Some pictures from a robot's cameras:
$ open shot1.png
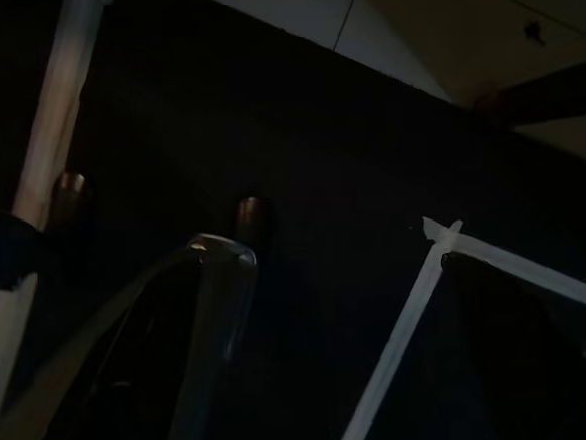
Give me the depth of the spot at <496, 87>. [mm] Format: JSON {"value_mm": 656}
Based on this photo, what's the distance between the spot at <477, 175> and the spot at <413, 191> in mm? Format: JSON {"value_mm": 112}
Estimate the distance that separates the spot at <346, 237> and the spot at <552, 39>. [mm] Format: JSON {"value_mm": 465}
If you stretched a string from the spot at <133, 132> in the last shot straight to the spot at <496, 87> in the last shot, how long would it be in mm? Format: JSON {"value_mm": 594}
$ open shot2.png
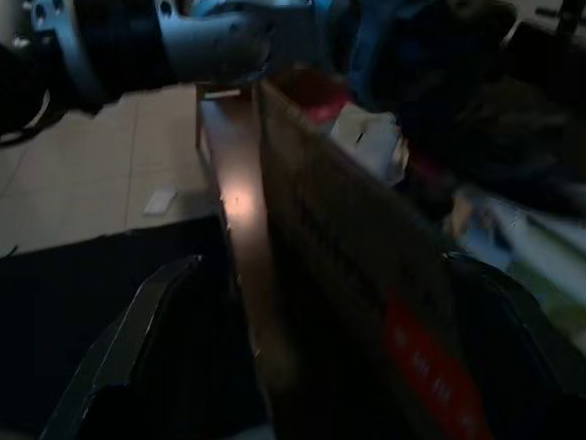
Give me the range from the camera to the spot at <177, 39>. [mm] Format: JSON {"value_mm": 216}
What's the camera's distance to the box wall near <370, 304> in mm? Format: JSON {"value_mm": 267}
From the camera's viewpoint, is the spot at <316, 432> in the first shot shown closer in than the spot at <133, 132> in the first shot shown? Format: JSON {"value": false}
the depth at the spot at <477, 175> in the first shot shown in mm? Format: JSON {"value_mm": 675}
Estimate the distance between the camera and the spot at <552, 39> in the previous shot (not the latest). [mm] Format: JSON {"value_mm": 651}
